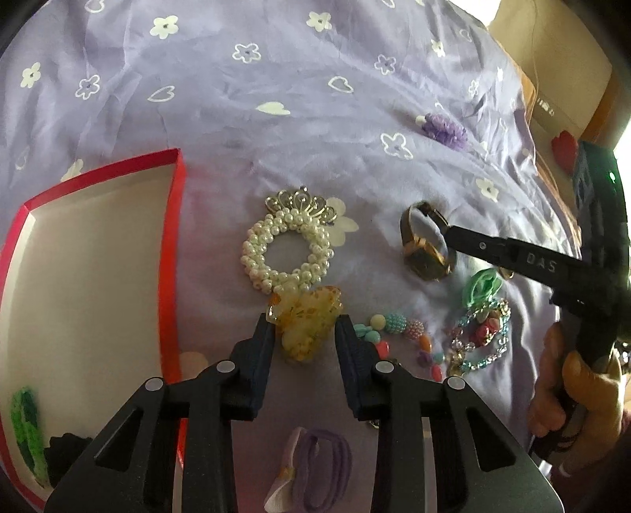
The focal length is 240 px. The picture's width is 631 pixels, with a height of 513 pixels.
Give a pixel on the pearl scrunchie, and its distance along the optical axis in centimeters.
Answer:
(286, 252), 15.5 centimeters

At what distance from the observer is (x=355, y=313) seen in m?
0.143

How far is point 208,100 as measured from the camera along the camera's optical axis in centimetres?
21.4

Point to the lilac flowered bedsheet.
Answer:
(276, 130)

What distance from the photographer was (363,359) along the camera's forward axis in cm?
8.4

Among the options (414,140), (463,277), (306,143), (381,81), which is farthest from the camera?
(381,81)

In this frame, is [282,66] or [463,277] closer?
[463,277]

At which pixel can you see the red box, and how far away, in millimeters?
(175, 221), 146 millimeters

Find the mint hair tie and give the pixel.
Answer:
[483,286]

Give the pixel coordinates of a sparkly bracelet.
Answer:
(481, 335)

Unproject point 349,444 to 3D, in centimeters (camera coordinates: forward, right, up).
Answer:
(10.2, 2.4, -10.0)

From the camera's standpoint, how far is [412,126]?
0.958ft

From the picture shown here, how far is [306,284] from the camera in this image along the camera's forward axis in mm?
143

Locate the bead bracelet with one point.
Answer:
(398,327)

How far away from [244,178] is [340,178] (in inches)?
3.13

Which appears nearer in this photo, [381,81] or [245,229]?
[245,229]

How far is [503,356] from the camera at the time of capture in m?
0.137

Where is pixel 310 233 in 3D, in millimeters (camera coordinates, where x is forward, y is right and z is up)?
(161, 4, 18)

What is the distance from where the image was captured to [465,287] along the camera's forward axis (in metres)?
0.153

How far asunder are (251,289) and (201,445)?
10.4 cm

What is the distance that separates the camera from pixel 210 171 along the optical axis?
18.2 centimetres

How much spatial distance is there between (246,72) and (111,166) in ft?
0.727

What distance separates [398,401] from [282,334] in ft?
0.219
